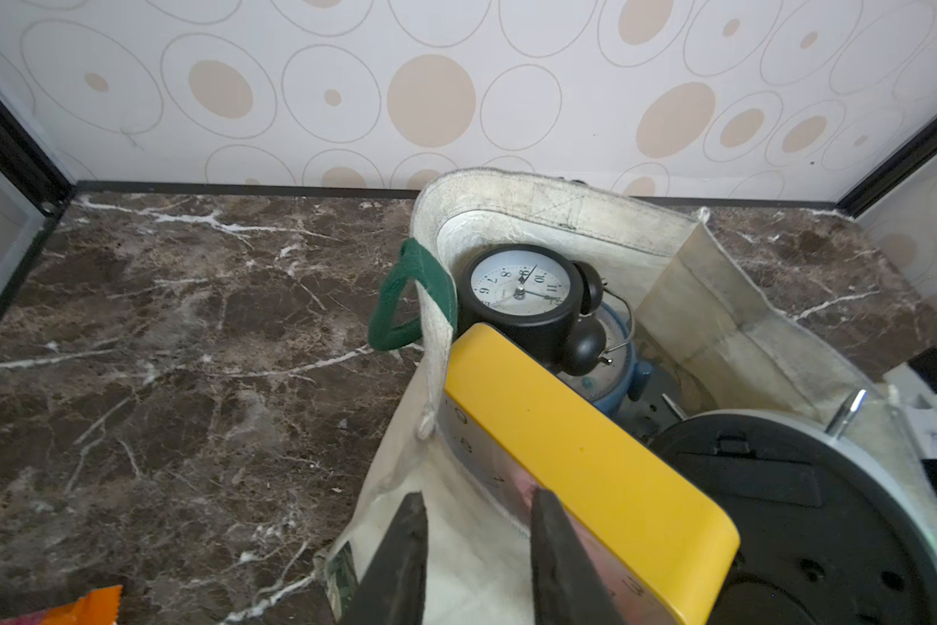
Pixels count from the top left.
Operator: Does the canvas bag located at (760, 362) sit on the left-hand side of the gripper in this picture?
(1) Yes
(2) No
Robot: (2)
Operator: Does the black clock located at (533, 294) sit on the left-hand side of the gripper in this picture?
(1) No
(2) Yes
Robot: (1)
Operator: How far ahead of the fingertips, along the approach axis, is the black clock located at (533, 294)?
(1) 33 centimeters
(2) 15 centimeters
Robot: (2)
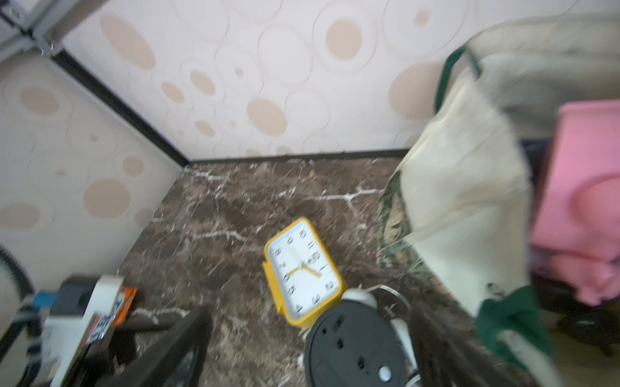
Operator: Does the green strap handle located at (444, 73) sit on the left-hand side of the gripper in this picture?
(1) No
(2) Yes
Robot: (1)
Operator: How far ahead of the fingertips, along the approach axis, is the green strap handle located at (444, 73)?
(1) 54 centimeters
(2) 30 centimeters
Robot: (2)
